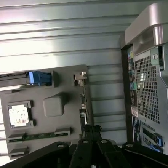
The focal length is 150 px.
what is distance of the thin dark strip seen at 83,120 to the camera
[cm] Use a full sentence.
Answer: The estimated depth of the thin dark strip seen at 83,120 from the camera is 29.2 centimetres.
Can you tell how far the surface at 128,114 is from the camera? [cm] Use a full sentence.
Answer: Judging by eye, the surface at 128,114 is 35.9 centimetres from the camera.
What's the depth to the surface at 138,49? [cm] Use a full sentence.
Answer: The depth of the surface at 138,49 is 29.6 centimetres.
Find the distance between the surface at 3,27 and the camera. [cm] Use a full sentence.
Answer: Seen from the camera, the surface at 3,27 lies at a depth of 36.6 centimetres.
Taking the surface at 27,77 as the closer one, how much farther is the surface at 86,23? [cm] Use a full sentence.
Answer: Subtracting the depth of the surface at 27,77 from that of the surface at 86,23 gives 15.5 centimetres.
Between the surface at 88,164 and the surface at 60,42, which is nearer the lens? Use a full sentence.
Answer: The surface at 60,42 and the surface at 88,164 differ in depth, and the closer of them is the surface at 88,164.
